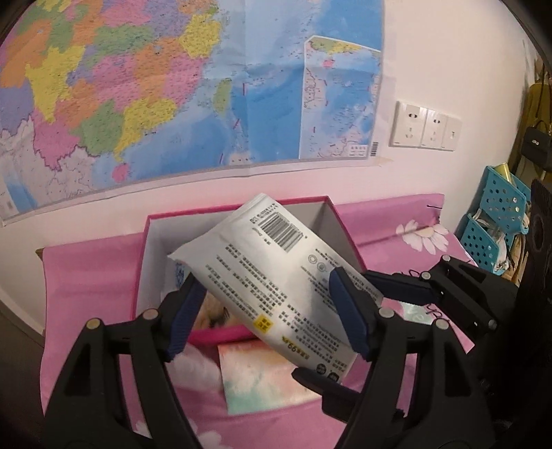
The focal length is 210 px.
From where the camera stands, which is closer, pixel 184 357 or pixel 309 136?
pixel 184 357

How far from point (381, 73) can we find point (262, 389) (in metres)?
0.444

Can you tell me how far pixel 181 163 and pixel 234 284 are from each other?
9.17 inches

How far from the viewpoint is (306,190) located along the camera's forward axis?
0.360 m

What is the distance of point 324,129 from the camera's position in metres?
0.291

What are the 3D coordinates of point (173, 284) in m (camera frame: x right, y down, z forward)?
(-0.154, 0.107, 0.308)

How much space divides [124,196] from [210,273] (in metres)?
0.279

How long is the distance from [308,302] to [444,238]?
1.630ft

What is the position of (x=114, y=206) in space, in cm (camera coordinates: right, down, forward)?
(-26.1, -2.0, 29.1)

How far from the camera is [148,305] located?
226 mm

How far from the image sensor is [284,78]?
0.758 feet

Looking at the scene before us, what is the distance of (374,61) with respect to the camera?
0.735 feet

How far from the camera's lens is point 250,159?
29.9cm

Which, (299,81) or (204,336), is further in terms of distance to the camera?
(299,81)

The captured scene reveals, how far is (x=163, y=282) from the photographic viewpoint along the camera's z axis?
0.988ft

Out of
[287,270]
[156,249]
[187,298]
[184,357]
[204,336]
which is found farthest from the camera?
[156,249]

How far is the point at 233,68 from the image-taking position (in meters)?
0.210

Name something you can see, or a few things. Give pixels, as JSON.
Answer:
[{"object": "pink cloth", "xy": [86, 276]}]
